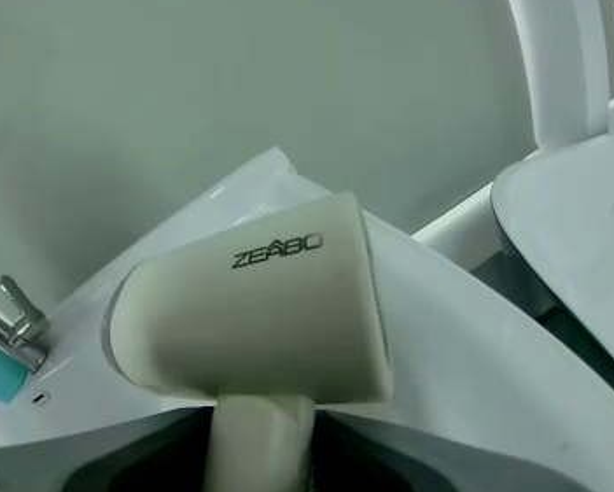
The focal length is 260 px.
Query: depth of the surface at (112,251)
Result: 18 inches
Query: depth of the surface at (163,295)
Result: 3 inches
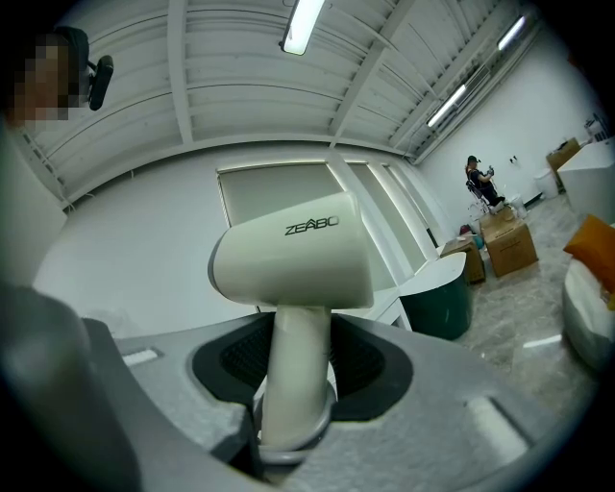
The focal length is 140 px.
Query: depth of the surface at (226,134)
Result: 51 inches
Query: depth of the surface at (343,322)
Result: 3 inches
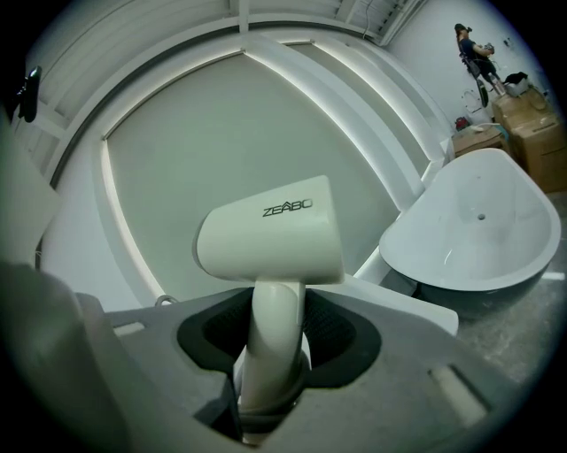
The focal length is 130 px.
Query: depth of the surface at (308,126)
Result: 29 inches
Query: depth of the surface at (384,228)
Result: 30 inches
